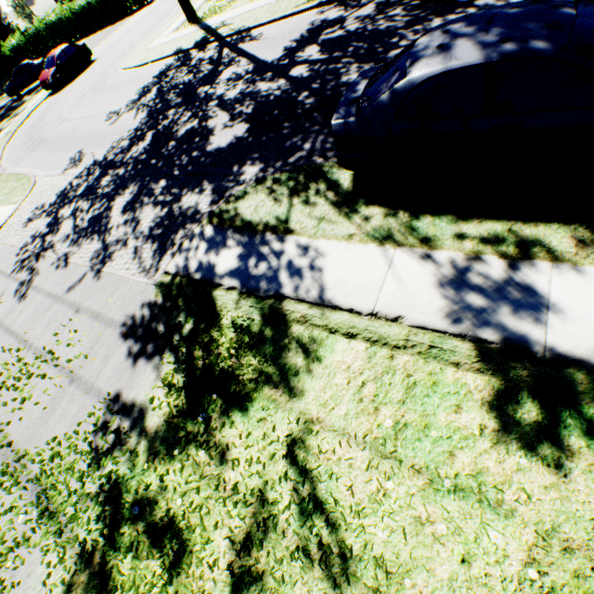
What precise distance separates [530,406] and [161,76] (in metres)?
18.5

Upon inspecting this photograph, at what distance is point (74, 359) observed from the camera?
5.74 meters

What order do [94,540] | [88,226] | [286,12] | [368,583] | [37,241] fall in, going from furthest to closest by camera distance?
[286,12], [37,241], [88,226], [94,540], [368,583]

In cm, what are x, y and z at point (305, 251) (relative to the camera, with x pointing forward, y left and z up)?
(488, -14, 74)

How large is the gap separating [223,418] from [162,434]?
977 mm

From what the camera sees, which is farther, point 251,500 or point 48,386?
point 48,386

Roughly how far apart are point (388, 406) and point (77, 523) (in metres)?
4.35

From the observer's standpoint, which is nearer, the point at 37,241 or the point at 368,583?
the point at 368,583

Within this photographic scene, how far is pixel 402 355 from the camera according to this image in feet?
11.8

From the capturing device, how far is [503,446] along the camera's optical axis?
2.82 m

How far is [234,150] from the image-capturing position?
7723mm

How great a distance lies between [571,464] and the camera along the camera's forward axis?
102 inches

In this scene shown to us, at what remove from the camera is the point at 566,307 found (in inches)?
123

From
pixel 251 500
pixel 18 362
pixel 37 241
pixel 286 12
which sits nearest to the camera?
pixel 251 500

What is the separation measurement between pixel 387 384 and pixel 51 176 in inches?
606

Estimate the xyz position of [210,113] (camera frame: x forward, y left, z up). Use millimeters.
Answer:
(9609, 2808, 5931)

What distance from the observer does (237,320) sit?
15.7 ft

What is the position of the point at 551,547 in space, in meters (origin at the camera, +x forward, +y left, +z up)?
(2.39, -2.05, -2.02)

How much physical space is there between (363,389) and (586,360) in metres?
2.16

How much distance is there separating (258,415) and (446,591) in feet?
7.89

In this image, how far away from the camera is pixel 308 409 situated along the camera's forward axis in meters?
3.65

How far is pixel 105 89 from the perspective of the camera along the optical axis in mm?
17141

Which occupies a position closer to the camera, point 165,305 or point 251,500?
point 251,500
